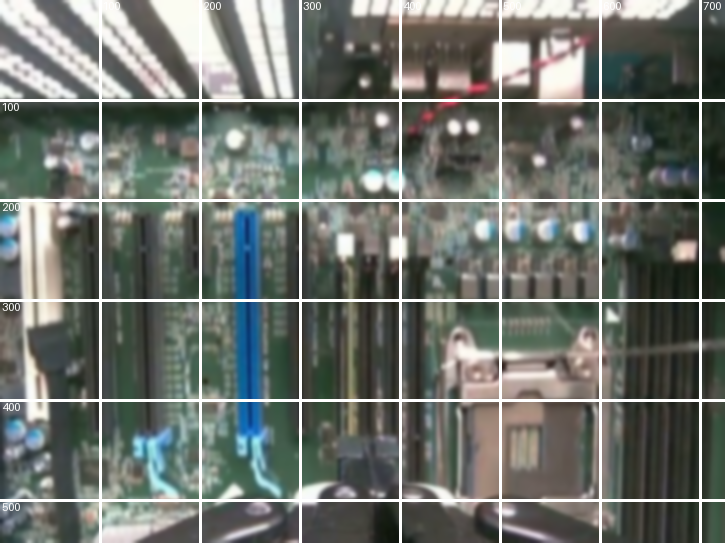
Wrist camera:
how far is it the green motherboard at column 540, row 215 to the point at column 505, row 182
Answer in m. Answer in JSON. {"estimate_m": 0.021}
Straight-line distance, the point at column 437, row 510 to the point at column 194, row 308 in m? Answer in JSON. {"estimate_m": 0.146}
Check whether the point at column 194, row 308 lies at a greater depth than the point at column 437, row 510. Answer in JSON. {"estimate": true}
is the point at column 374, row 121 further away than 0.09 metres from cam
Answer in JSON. {"estimate": true}
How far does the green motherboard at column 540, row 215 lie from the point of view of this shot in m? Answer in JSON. {"estimate_m": 0.229}
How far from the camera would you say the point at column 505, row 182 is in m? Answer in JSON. {"estimate_m": 0.228}
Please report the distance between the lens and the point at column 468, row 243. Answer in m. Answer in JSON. {"estimate_m": 0.227}
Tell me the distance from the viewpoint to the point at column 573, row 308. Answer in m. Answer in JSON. {"estimate_m": 0.231}
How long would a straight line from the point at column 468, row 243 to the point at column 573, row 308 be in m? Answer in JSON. {"estimate_m": 0.054}
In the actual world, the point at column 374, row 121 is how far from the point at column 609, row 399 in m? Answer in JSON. {"estimate_m": 0.156}
